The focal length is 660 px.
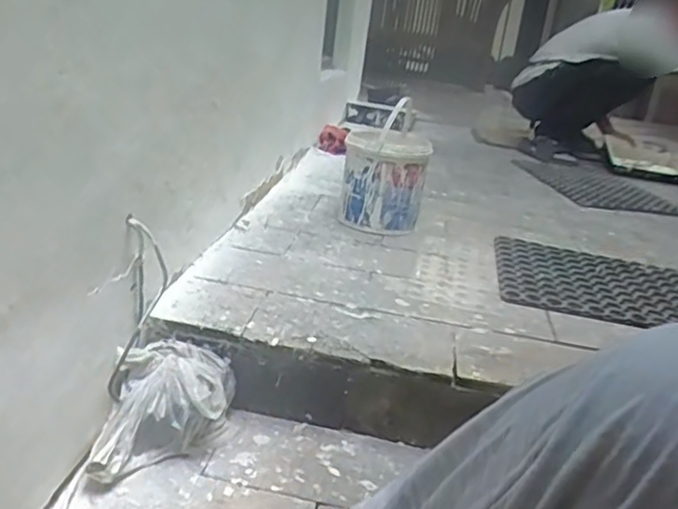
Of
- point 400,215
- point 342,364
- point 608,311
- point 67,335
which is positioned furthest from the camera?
point 400,215

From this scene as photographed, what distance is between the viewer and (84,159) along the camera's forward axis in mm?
712

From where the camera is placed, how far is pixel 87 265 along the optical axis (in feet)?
2.502

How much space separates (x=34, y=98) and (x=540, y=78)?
2.395 metres

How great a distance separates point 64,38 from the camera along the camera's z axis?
62.4 centimetres

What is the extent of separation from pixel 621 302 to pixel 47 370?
3.212ft

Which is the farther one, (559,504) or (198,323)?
(198,323)

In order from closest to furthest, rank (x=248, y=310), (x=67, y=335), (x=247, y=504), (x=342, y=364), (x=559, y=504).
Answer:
(x=559, y=504), (x=67, y=335), (x=247, y=504), (x=342, y=364), (x=248, y=310)

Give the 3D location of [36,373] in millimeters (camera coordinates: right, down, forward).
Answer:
(-303, 119, 662)

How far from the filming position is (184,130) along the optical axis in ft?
3.224

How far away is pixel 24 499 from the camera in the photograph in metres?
0.639

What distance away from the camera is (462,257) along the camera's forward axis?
1346 millimetres

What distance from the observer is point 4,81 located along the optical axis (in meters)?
0.557

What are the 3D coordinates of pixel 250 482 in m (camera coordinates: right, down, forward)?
(-0.113, 0.289, 0.838)

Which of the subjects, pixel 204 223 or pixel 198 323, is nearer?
pixel 198 323

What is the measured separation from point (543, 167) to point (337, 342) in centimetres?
166.9

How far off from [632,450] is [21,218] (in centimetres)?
56.4

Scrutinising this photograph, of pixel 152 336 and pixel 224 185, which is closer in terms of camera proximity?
pixel 152 336

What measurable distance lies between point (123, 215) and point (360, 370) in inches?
15.01

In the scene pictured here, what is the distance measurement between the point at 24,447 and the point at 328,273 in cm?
64.4

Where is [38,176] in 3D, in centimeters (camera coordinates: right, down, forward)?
(-28.4, -7.4, 62.5)

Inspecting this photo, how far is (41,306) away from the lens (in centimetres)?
67.1

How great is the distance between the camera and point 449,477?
0.988 ft
